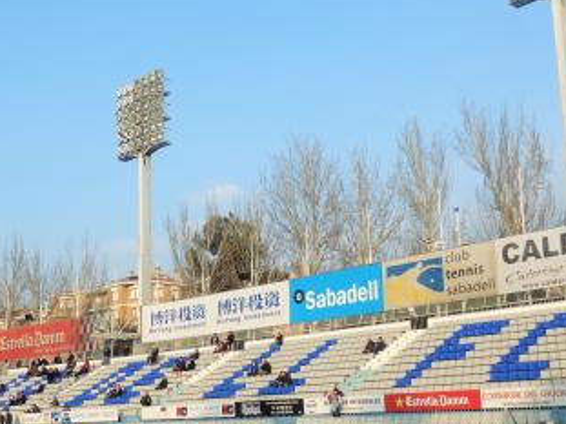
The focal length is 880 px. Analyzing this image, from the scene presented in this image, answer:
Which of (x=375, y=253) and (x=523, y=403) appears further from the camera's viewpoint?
(x=375, y=253)

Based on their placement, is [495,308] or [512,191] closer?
[495,308]

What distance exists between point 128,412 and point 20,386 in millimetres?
17220

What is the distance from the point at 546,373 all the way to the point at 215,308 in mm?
24253

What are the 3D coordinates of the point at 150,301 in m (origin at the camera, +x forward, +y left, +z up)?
(57.53, 8.73, -5.86)

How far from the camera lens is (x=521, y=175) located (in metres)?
51.4

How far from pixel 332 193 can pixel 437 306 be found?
2214cm

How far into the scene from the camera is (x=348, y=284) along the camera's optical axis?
44074 mm

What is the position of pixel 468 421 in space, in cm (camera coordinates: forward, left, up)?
(3026, -629, -710)

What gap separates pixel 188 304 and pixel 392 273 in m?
16.1

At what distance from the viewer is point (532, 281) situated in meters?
36.5

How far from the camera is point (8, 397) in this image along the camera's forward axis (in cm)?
5695

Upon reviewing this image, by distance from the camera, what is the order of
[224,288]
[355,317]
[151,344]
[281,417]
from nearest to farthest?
[281,417], [355,317], [151,344], [224,288]

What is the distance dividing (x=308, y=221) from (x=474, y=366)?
2938cm

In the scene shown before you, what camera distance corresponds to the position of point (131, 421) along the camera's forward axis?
44.3 m

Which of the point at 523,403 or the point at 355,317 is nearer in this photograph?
the point at 523,403

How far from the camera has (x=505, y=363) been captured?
111 ft

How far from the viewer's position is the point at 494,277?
3780 centimetres

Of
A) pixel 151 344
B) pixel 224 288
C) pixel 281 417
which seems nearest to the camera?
pixel 281 417

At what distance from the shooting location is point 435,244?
54405 millimetres

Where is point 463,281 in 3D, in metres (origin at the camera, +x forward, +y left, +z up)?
(38.82, -7.86, -3.02)

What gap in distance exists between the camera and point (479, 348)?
36.0m

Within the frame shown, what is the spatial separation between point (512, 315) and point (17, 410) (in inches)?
1205
